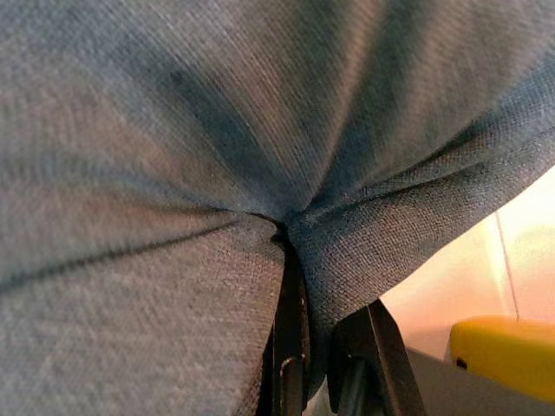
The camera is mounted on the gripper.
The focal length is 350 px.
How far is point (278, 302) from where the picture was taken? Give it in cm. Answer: Approximately 7 cm
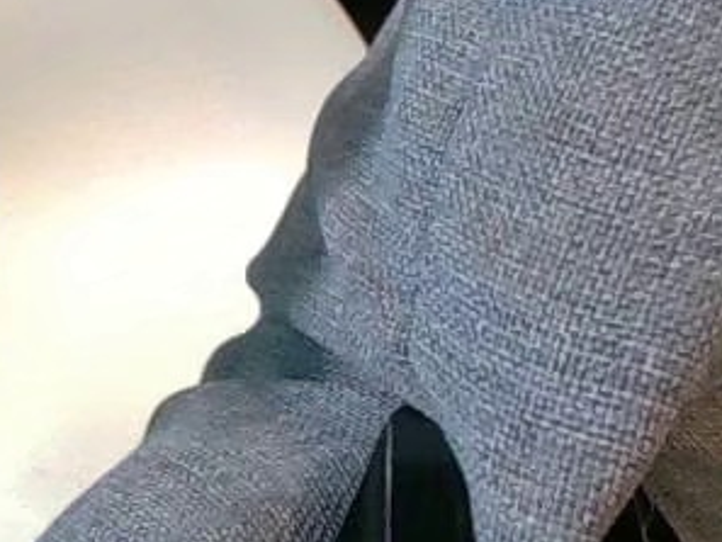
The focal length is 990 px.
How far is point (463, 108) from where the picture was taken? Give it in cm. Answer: Approximately 9 cm
